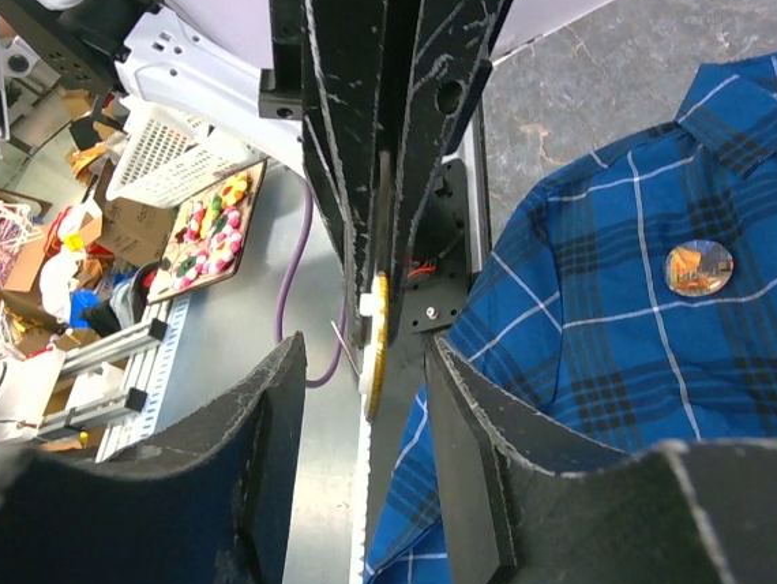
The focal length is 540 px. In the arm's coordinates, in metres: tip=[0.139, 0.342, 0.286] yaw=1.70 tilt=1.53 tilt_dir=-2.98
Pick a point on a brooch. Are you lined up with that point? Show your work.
Brooch: at (378, 336)
Going straight down, the gripper lands at: (368, 352)
Gap right in the picture ≈ 0.004 m
Gap up in the picture ≈ 0.005 m
Picture right, in the arm's axes = (cos(yaw), sin(yaw)) = (cos(1.70), sin(1.70)) = (-0.129, 0.992)
Picture up, in the arm's axes = (-sin(yaw), cos(yaw)) = (-0.992, -0.129)
Move = gap right * picture right + gap up * picture up = 0.004 * (-0.129, 0.992) + 0.005 * (-0.992, -0.129) = (-0.005, 0.003) m
Target = tip + move = (0.139, 0.342) + (-0.005, 0.003) = (0.134, 0.345) m
Distance to move = sqrt((-0.005)^2 + 0.003^2) = 0.006 m
Lined up (within 0.02 m)? 0.006 < 0.02, so yes
